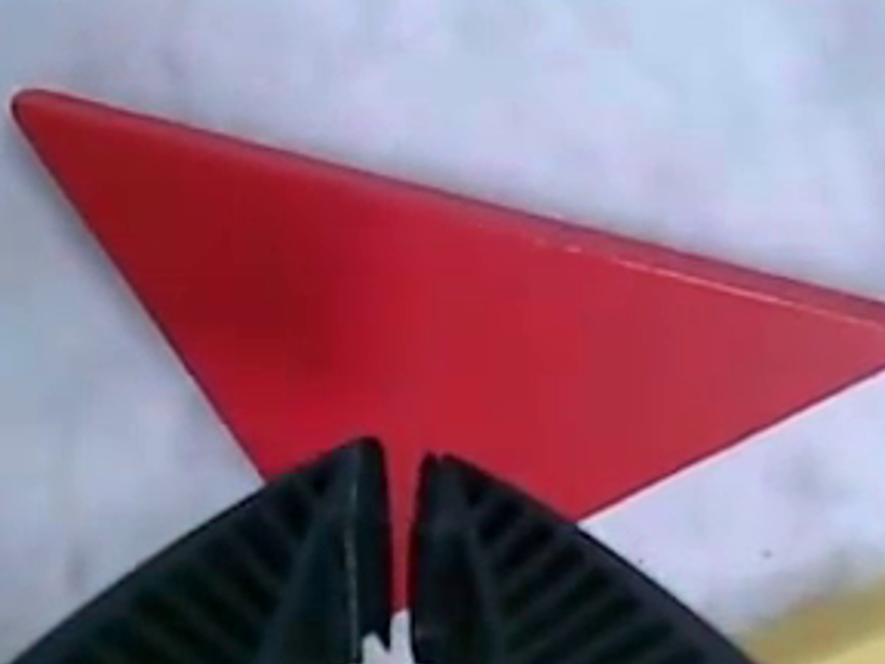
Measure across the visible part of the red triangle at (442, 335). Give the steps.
True size ≈ 3.5 cm
Opposite edges: (396, 518), (476, 202)
Apparent size = √((476 − 396)² + (518 − 202)²) = 326 px
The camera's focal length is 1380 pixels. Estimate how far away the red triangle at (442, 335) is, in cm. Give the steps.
Distance = focal length × true size ÷ apparent size = 1380 × 3.5 ÷ 326 = 14.8 cm
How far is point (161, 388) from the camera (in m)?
0.154
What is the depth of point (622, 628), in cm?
10.3
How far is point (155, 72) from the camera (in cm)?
14.2
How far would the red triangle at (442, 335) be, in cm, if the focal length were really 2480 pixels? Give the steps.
Distance = focal length × true size ÷ apparent size = 2480 × 3.5 ÷ 326 = 26.6 cm
